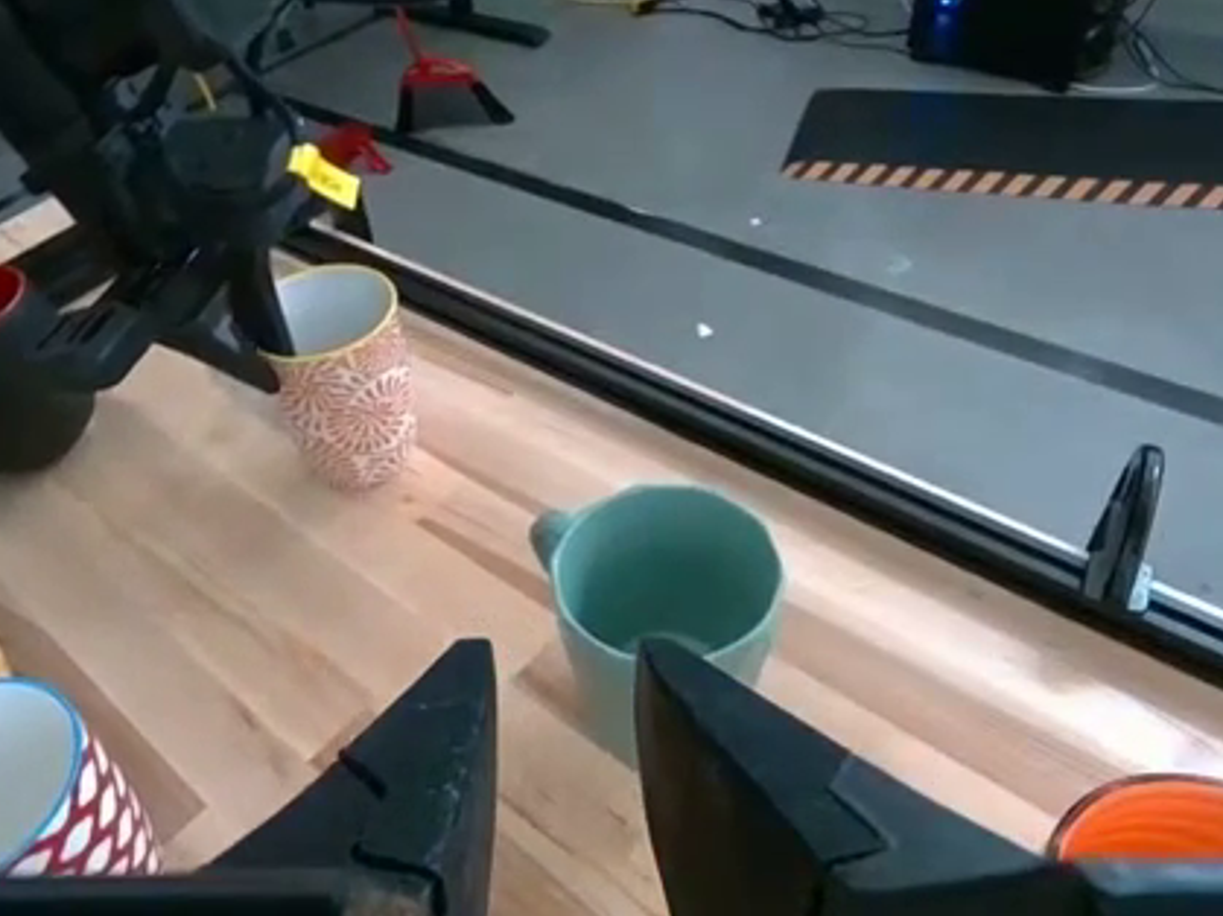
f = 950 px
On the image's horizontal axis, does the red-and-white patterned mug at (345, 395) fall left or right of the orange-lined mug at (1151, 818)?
left
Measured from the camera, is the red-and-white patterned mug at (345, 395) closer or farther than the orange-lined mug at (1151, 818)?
farther
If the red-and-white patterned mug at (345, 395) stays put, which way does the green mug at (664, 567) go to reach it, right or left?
left
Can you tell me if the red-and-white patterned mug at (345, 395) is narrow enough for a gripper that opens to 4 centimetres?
no
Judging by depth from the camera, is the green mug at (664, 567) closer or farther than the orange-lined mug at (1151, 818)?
farther
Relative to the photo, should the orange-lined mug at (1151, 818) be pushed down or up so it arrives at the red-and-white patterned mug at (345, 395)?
up
